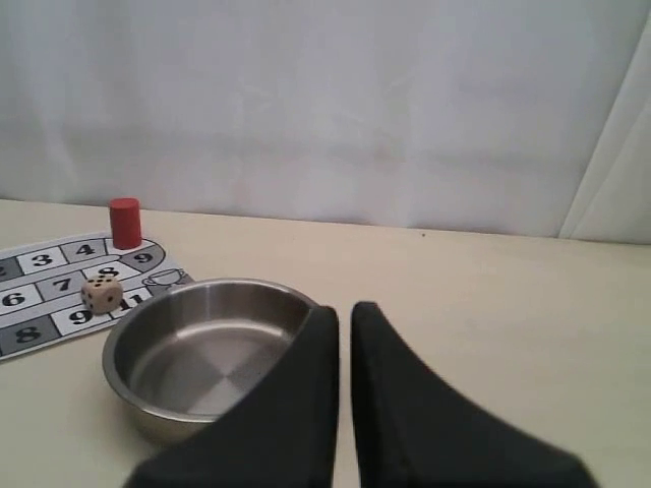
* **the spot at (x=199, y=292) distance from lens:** 46.9 centimeters
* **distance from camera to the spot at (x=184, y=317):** 46.5 centimeters
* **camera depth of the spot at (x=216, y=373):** 42.4 centimeters
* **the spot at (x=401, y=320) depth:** 51.5 centimeters
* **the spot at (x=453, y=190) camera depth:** 70.4 centimeters
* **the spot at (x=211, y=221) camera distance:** 70.7 centimeters
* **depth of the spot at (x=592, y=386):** 44.3 centimeters
